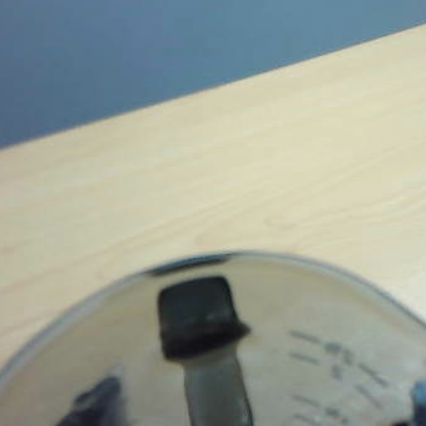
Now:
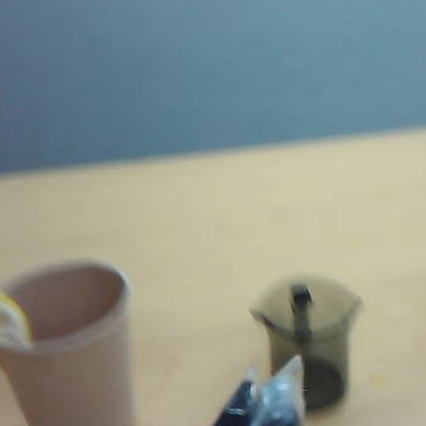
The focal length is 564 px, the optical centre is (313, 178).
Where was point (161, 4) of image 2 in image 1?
out of view
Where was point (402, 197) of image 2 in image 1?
[383, 171]
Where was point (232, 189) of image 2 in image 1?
[136, 190]
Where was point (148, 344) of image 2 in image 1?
out of view
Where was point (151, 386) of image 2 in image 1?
out of view
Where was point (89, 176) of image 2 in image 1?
out of view
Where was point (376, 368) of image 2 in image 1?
out of view
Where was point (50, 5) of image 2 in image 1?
out of view
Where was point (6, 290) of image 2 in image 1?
out of view
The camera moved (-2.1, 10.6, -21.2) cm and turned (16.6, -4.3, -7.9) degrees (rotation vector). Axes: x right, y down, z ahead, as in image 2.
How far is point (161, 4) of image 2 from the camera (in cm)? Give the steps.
Same point in image 1: out of view, so can't triangulate
Estimated depth ≈ 126.5 cm
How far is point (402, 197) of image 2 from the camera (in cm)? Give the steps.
Same point in image 1: (383, 171)
Lens distortion: small
With the camera's turn undone = (383, 171) rotated by (-16.6, 4.3, 7.9) degrees = (419, 353)
Disparity in y = 353 − 197 = 156 px
Pixels from centre = 353 − 178 = 175 px
Depth = (focal length × move down − pixels from centre × move ahead) ÷ disparity = (564 × 10.6 − 175 × (-21.2)) ÷ 156 = (5978.4 − (-3710)) ÷ 156 = 9688.4 ÷ 156 = 62.1 cm
